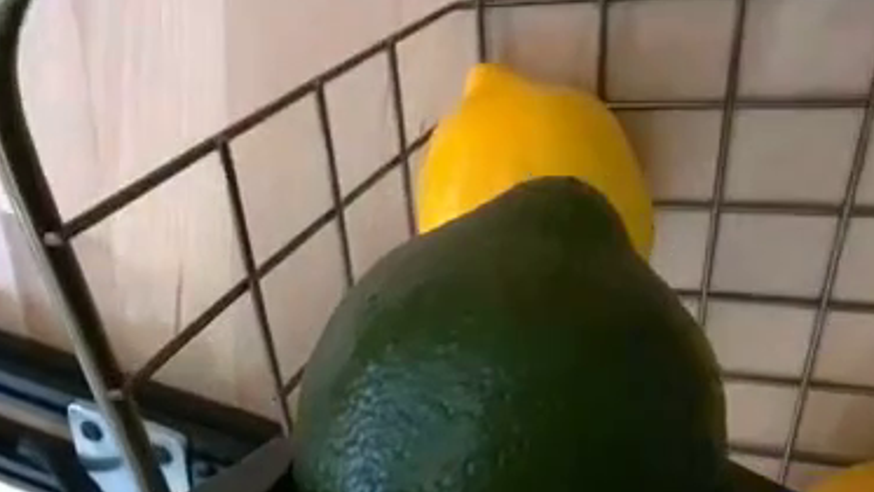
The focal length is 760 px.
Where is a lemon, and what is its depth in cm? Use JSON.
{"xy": [526, 132], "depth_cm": 15.0}
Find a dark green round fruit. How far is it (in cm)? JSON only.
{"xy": [509, 467], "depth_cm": 7.3}
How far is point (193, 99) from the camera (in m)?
0.221
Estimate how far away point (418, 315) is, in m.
0.078
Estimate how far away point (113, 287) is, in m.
0.277
